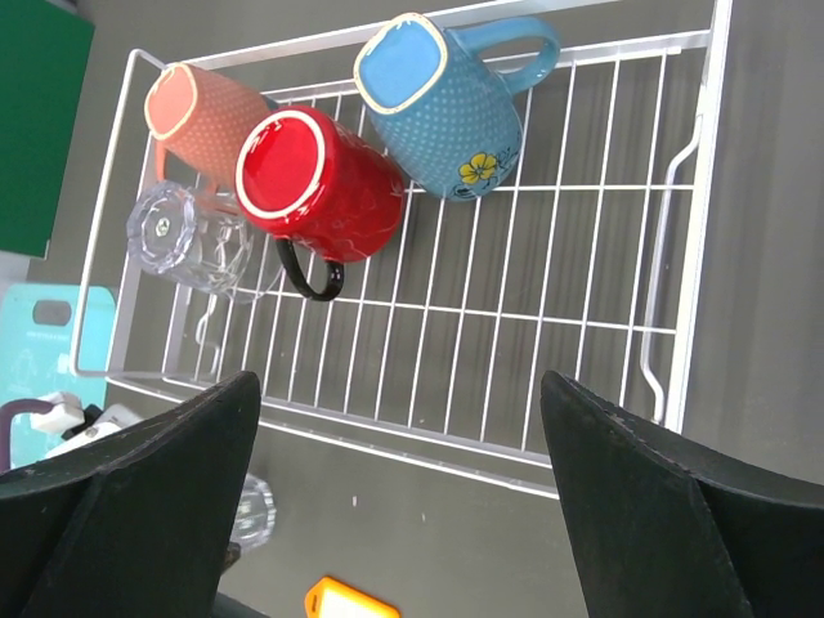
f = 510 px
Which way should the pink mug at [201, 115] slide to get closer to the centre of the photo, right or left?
Right

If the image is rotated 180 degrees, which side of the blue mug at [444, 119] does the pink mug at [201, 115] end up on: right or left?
Right

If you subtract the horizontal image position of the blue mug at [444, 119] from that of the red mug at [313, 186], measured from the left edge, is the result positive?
No

